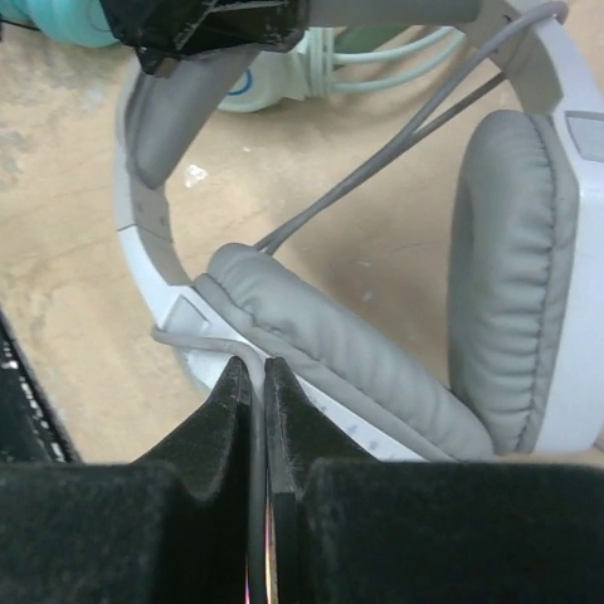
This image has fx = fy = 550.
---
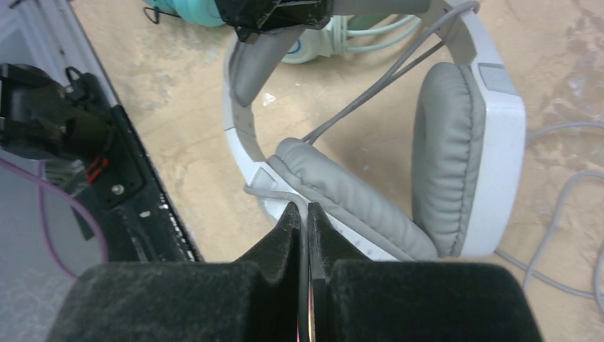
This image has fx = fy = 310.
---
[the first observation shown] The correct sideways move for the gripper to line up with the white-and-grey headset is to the right.
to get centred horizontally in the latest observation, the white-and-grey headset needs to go left.
